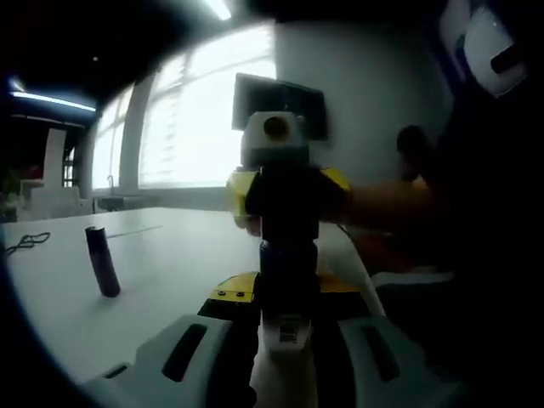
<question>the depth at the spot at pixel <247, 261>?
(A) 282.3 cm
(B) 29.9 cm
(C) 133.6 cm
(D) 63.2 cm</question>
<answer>(B) 29.9 cm</answer>
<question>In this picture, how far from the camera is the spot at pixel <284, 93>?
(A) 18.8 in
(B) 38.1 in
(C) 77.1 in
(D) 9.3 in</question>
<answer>(B) 38.1 in</answer>
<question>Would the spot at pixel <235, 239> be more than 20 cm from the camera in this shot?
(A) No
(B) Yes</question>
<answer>(B) Yes</answer>
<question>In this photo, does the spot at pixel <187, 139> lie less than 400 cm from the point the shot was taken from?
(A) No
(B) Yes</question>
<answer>(B) Yes</answer>
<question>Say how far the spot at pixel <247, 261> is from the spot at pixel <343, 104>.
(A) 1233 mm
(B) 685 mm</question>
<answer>(A) 1233 mm</answer>
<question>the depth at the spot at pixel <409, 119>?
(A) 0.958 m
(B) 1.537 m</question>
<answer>(A) 0.958 m</answer>
